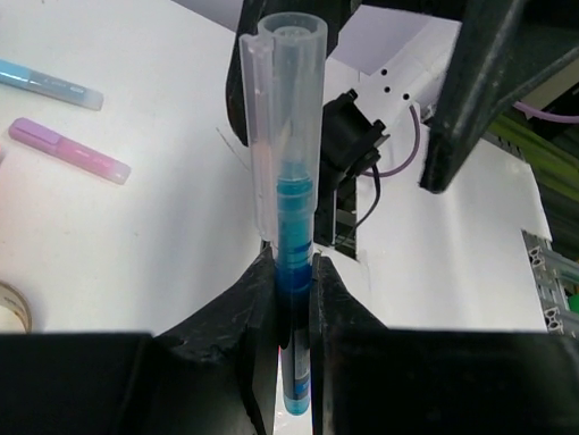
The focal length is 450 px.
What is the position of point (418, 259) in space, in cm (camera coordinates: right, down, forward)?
(19.2, 6.2, 65.5)

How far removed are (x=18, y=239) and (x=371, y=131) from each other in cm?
36.6

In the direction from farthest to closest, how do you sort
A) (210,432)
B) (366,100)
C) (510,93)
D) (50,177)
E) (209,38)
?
(209,38), (366,100), (50,177), (510,93), (210,432)

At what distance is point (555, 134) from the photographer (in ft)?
10.80

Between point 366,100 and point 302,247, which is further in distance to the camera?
point 366,100

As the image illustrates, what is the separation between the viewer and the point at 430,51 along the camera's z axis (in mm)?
459

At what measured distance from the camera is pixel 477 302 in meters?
0.67

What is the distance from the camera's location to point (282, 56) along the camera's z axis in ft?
0.23

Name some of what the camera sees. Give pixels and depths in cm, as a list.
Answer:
- thin blue pen (287, 181): 8.7 cm
- pale blue stick (40, 82): 48.9 cm

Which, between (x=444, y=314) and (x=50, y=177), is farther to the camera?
(x=444, y=314)

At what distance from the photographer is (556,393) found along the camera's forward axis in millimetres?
31

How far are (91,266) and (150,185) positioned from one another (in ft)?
0.37

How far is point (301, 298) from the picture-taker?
4.54 inches

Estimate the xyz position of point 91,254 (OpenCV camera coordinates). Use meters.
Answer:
(-0.190, 0.036, 0.438)

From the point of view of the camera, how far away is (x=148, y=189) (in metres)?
0.50

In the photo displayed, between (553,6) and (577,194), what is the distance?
3.51 m

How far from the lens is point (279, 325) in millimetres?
119

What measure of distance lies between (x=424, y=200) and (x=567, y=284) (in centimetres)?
35.0
